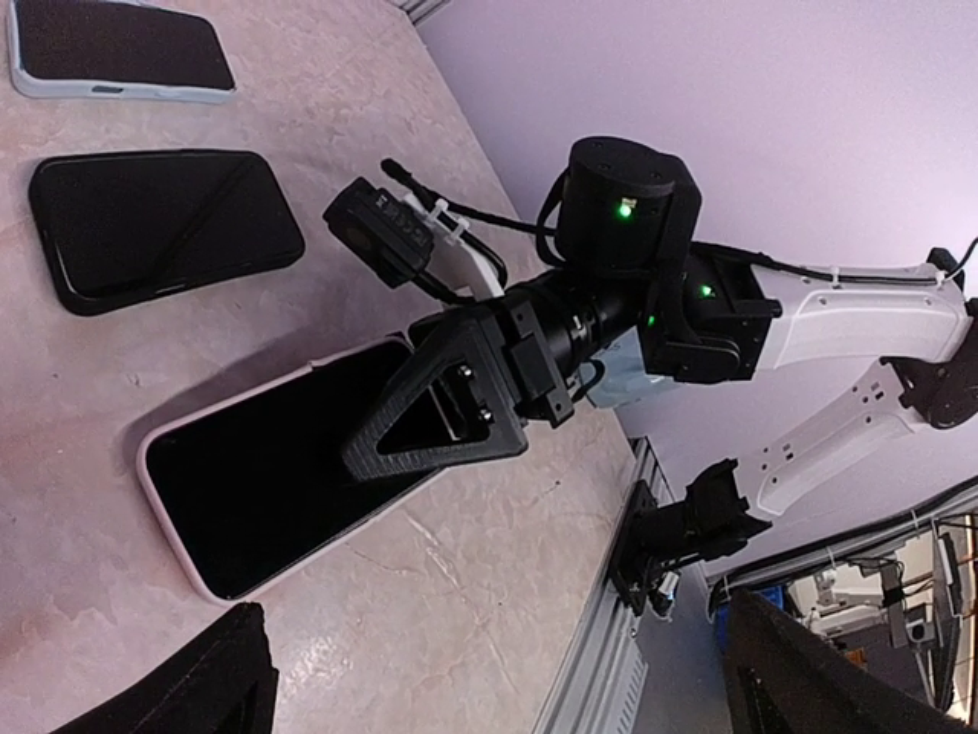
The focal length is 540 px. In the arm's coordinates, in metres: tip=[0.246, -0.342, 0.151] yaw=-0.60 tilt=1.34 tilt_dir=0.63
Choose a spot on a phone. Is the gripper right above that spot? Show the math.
Phone: at (138, 228)
Going straight down, the gripper lands at: (181, 657)
Error right in the picture ~ -0.088 m
Error up in the picture ~ 0.158 m
Picture right, in the arm's axes = (cos(yaw), sin(yaw)) = (cos(-0.60), sin(-0.60)) = (0.825, -0.565)
Picture up, in the arm's axes = (-sin(yaw), cos(yaw)) = (0.565, 0.825)
Move = error right * picture right + error up * picture up = -0.088 * (0.825, -0.565) + 0.158 * (0.565, 0.825) = (0.017, 0.180) m
Goal = tip + move = (0.246, -0.342) + (0.017, 0.180) = (0.263, -0.162) m
Distance to move = sqrt(0.017**2 + 0.180**2) = 0.181 m
Lined up (within 0.02 m)? 0.181 >= 0.02, so no
